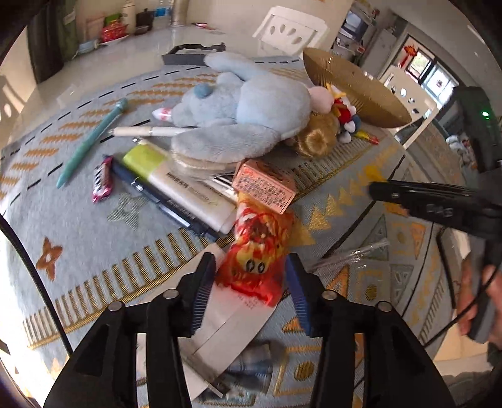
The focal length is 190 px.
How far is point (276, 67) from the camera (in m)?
0.339
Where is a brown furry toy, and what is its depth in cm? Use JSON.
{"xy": [316, 141], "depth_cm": 16.6}
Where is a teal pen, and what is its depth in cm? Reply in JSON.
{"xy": [121, 105], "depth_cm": 17.7}
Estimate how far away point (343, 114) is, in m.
0.212
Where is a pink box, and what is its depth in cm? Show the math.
Position in the image: (270, 185)
Edge pixels: (239, 166), (293, 197)
Apparent span = √((293 - 239)² + (197 - 166)²) = 62 px
True span ≈ 4.1 cm
Depth = focal length · true span / apparent span = 190 · 4.1 / 62 = 12.6 cm
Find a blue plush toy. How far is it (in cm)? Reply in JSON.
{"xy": [253, 108], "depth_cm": 14.0}
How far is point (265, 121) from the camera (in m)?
0.140
